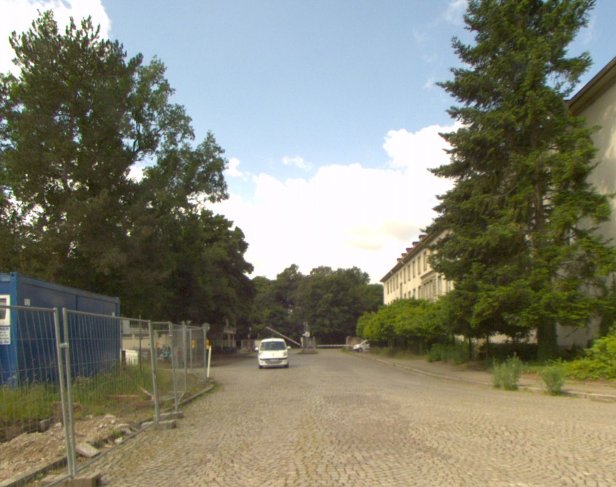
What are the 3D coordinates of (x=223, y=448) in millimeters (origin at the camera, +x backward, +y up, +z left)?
(-7042, -3242, 1365)

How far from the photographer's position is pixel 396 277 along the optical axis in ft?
237

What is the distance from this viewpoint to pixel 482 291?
17.9m

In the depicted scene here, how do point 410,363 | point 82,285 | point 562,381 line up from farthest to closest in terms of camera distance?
1. point 82,285
2. point 410,363
3. point 562,381

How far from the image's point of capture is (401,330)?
120ft

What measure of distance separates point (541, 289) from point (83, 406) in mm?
15530

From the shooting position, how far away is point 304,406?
10911 millimetres

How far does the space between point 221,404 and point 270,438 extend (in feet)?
15.6

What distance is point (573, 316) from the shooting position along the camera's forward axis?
16856mm

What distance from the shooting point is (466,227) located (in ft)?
72.5

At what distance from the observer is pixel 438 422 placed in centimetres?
868

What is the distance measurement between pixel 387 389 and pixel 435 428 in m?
7.01

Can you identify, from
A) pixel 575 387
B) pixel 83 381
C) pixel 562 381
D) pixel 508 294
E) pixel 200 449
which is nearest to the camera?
pixel 200 449

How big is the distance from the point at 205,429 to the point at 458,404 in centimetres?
629

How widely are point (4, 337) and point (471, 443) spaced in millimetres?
9971

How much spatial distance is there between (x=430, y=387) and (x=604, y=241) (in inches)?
310

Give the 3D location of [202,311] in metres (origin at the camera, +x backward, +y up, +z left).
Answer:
(-47.81, -7.05, 10.85)

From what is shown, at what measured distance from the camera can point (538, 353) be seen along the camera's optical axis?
63.9 feet

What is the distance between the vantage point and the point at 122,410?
35.3ft

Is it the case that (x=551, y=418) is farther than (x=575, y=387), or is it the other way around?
(x=575, y=387)

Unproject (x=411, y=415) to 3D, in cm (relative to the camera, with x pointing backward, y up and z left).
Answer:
(-936, -354, -212)

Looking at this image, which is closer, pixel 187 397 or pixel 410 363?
pixel 187 397

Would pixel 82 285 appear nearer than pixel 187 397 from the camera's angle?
No
